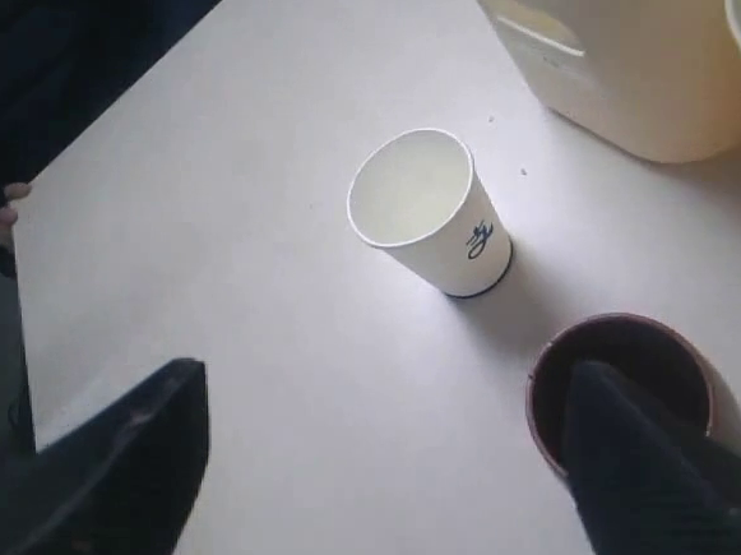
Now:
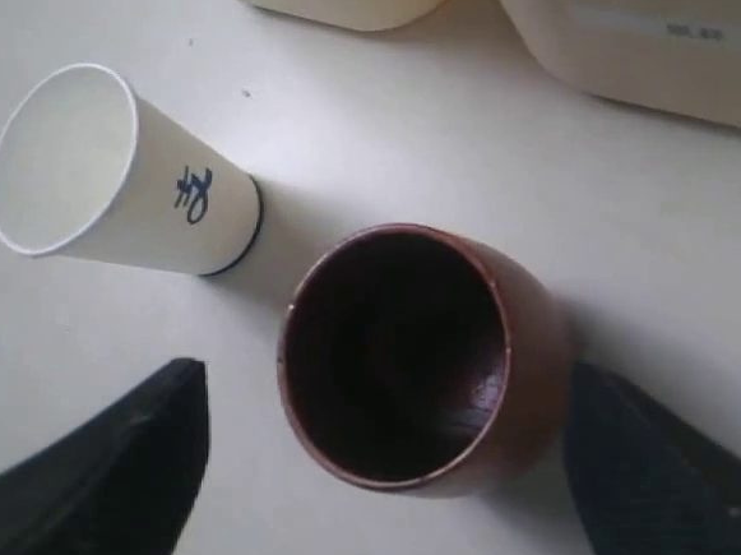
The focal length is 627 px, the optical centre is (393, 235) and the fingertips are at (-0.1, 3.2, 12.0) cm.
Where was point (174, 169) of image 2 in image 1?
[476, 219]
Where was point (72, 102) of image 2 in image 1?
[418, 150]
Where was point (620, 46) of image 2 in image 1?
out of view
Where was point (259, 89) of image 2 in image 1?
[534, 172]
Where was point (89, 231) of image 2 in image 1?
[415, 244]
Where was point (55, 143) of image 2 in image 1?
[396, 173]
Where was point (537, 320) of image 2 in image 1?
[727, 422]
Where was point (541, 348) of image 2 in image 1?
[725, 439]
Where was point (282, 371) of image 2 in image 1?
[530, 385]
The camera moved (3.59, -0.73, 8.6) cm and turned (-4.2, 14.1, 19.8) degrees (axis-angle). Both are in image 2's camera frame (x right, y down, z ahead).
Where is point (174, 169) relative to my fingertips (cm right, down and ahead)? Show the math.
Match in image 1: (476, 219)
Lens distortion: small
Without the rotation = (476, 219) rotated by (4.2, -14.1, -19.8) degrees = (306, 173)
Disparity in x = 306 - 174 = 132 px
Pixels from centre = 306 - 393 = -87 px
Depth = (focal length * move right - pixels from centre * move ahead) / disparity = (627 * 3.59 - (-87) * 8.6) / 132 = (2250.93 - (-748.2)) / 132 = 2999.13 / 132 = 22.7 cm
Right of the camera = (x - centre x) * depth / focal length = (174 - 393) * 22.7 / 627 = -7.9 cm
Down from the camera = (y - centre y) * depth / focal length = (169 - 235) * 22.7 / 627 = -2.4 cm
Offset = (right, down, depth) - fingertips = (-7.9, -2.4, 22.7) - (-0.1, 3.2, 12.0) = (-7.8, -5.6, 10.7) cm
If I closed now, would that point be between the fingertips? no
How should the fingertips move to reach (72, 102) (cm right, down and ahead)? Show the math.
Match in image 1: (418, 150)
Lens distortion: small
Without the rotation = (418, 150) rotated by (4.2, -14.1, -19.8) degrees = (224, 124)
Disparity in x = 224 - 72 = 152 px
Pixels from centre = 224 - 393 = -169 px
Depth = (focal length * move right - pixels from centre * move ahead) / disparity = (627 * 3.59 - (-169) * 8.6) / 152 = (2250.93 - (-1453.4)) / 152 = 3704.33 / 152 = 24.4 cm
Right of the camera: about -12.4 cm
Down from the camera: about -5.1 cm
Offset = (right, down, depth) - fingertips = (-12.4, -5.1, 24.4) - (-0.1, 3.2, 12.0) = (-12.3, -8.3, 12.4) cm
If I closed now, would that point be between the fingertips? no
